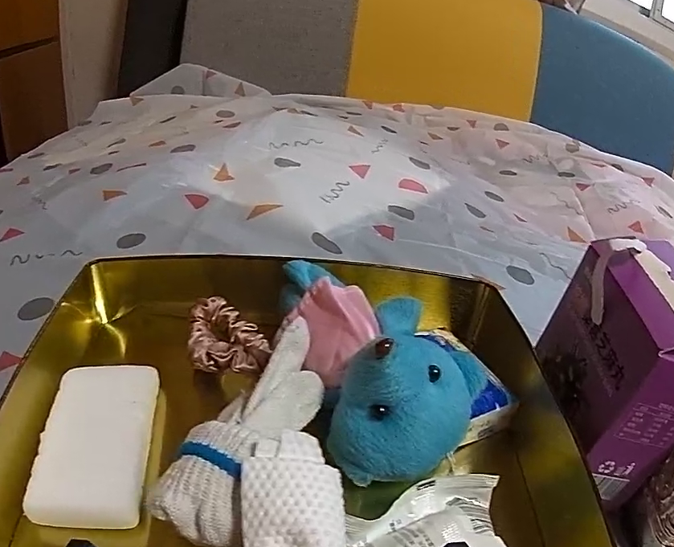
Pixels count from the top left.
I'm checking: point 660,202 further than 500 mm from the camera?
yes

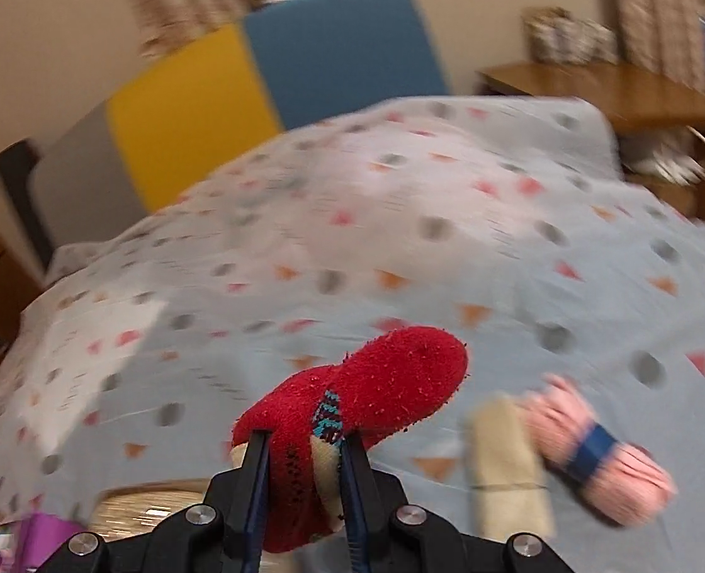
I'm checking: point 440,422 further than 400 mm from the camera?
no

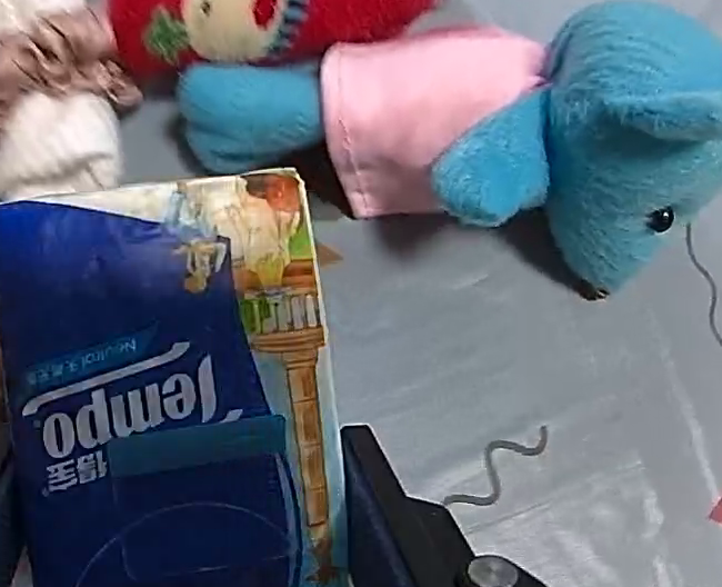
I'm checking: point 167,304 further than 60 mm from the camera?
yes

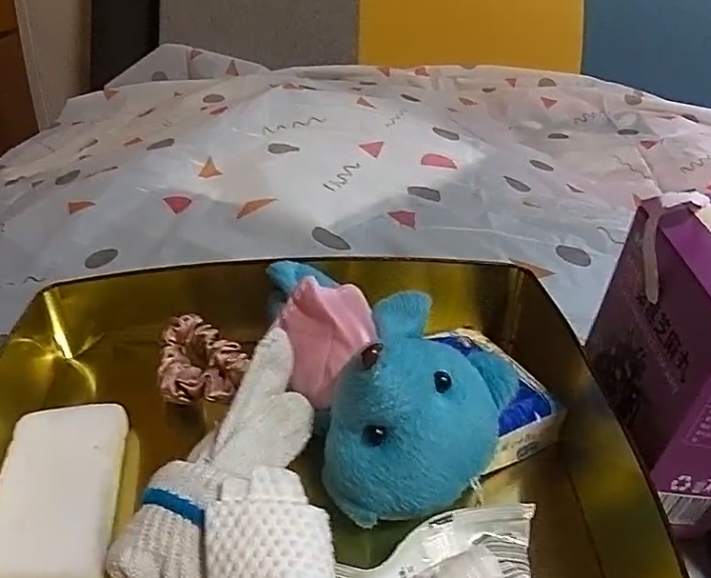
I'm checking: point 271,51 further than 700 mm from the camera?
yes

